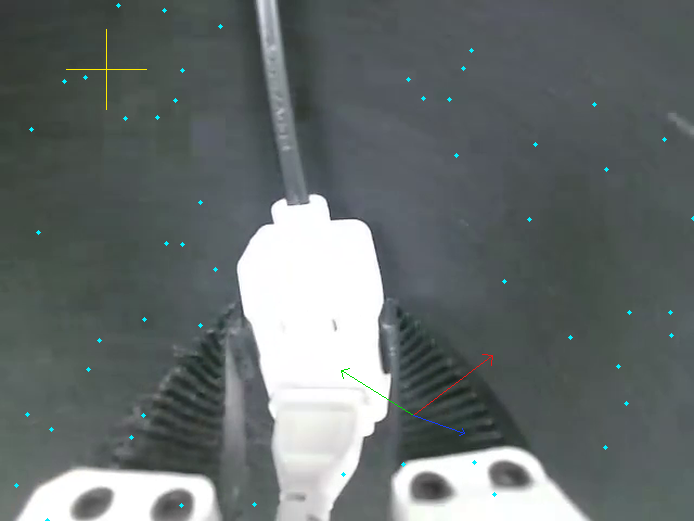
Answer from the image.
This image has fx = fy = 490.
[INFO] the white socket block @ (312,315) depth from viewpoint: 12 cm
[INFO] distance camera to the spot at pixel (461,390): 10 cm
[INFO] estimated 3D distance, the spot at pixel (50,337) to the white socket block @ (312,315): 8 cm
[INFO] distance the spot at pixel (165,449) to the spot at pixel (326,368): 5 cm
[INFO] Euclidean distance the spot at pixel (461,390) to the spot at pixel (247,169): 7 cm
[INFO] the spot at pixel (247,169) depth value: 12 cm
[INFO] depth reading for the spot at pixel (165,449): 8 cm
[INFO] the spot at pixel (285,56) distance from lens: 10 cm
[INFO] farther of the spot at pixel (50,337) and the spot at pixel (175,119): The spot at pixel (50,337)
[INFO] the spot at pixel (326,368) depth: 12 cm
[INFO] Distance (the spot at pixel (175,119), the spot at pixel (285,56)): 3 cm
